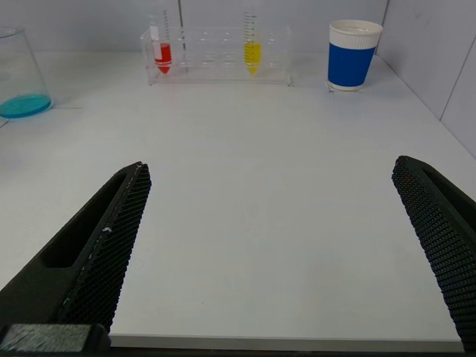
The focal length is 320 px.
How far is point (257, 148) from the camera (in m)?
0.39
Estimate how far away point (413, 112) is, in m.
0.46
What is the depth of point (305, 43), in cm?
66.2
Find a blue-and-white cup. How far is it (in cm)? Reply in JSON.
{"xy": [355, 33], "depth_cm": 45.6}
